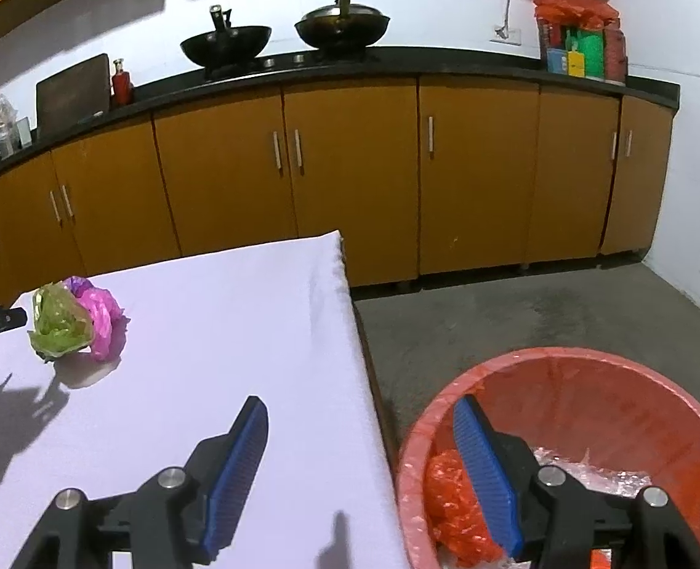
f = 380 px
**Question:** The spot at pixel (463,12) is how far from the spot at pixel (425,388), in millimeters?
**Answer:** 1550 mm

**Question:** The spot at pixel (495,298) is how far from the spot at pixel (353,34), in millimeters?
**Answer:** 1016 mm

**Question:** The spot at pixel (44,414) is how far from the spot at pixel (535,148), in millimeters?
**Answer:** 1347 mm

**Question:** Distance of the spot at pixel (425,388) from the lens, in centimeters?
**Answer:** 93.5 cm

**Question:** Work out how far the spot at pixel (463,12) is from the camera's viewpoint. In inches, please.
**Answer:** 51.0 in

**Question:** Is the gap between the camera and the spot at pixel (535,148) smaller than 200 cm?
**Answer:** Yes

